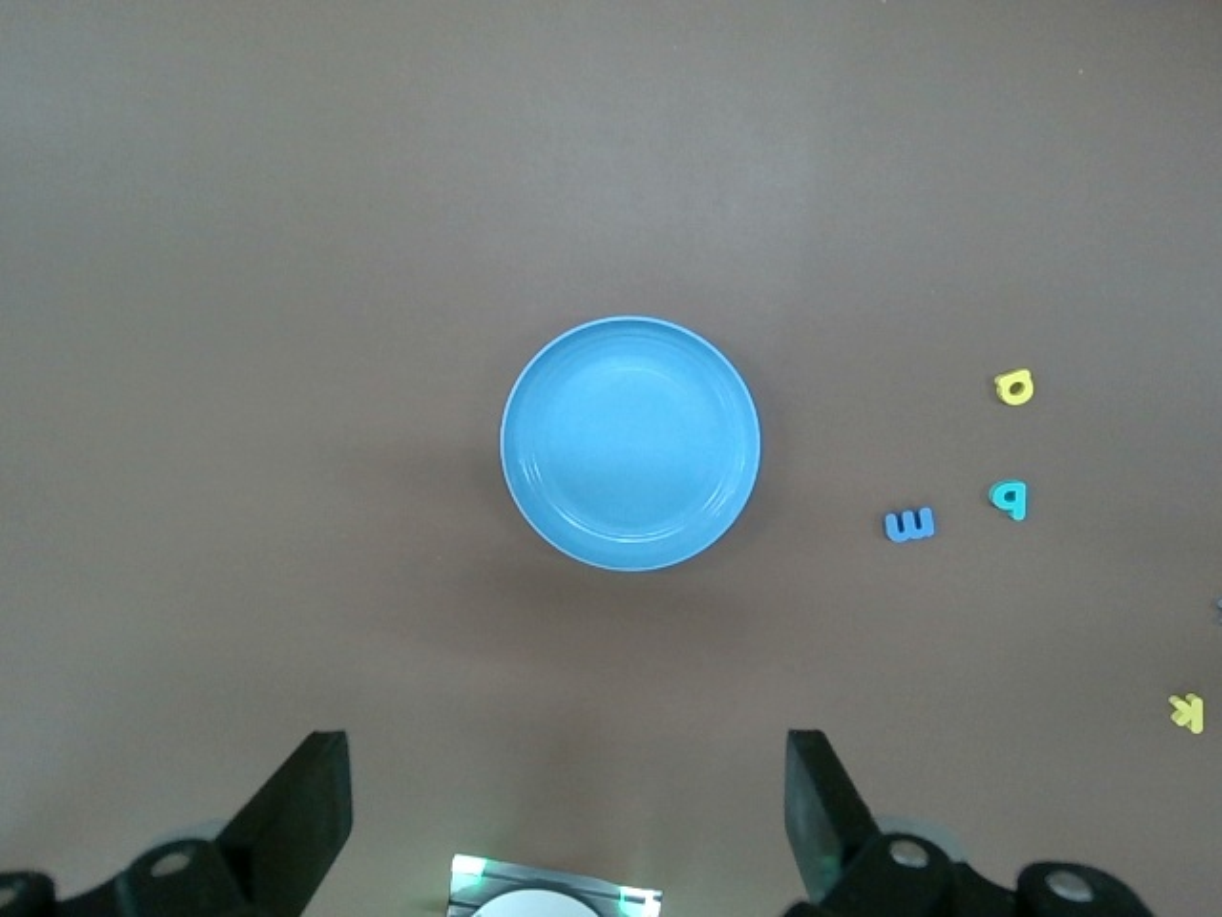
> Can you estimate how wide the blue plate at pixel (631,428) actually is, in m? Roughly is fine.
0.20 meters
